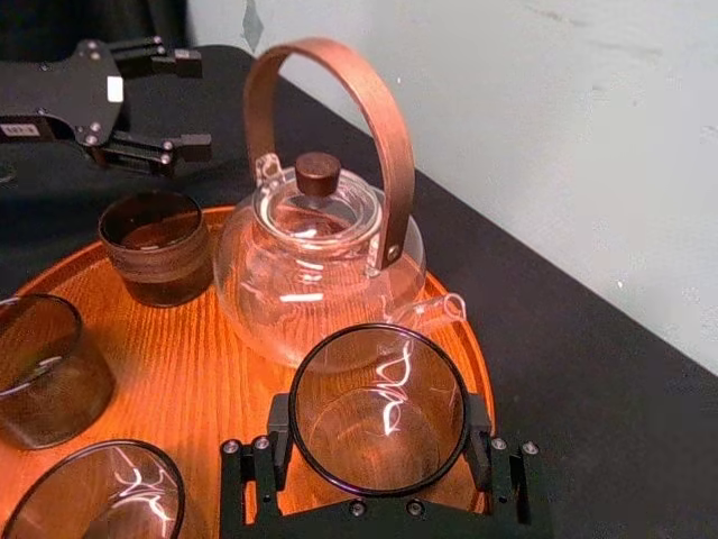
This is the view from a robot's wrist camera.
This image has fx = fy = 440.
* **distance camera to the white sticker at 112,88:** 28 centimeters.
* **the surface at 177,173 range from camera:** 47 centimeters.
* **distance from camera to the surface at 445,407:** 18 centimeters.
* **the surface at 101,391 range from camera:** 26 centimeters.
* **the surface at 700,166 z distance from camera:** 28 centimeters.
